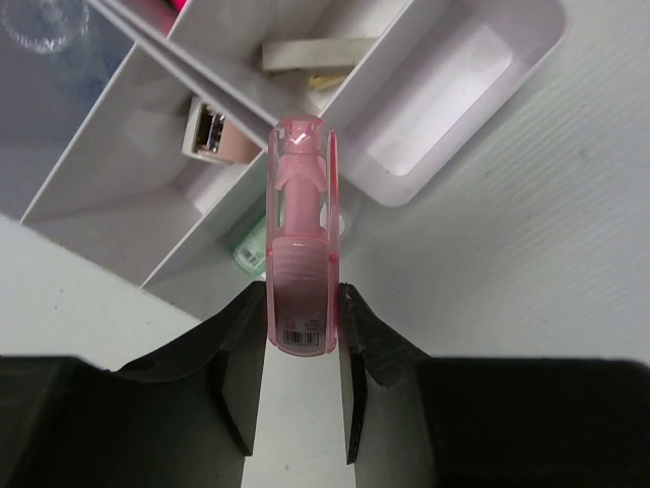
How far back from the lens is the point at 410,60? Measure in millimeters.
around 212 mm
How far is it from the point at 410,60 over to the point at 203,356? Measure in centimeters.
around 19.3 cm
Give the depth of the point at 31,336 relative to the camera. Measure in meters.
around 0.344 m
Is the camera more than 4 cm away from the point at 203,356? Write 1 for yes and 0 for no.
1
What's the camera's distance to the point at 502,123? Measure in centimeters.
around 21.5 cm
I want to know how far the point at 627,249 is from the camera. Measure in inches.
around 8.6 in
